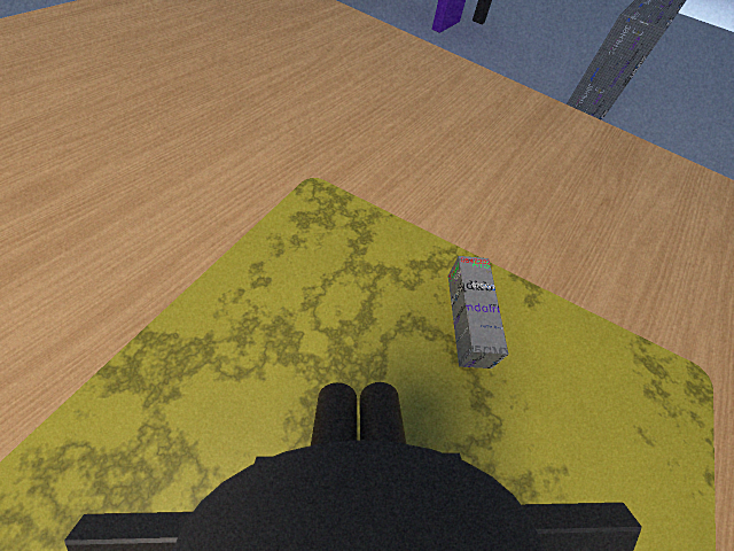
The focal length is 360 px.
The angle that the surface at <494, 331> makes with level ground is 0°.
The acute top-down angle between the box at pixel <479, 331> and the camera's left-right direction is 88°.
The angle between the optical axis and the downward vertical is 34°.
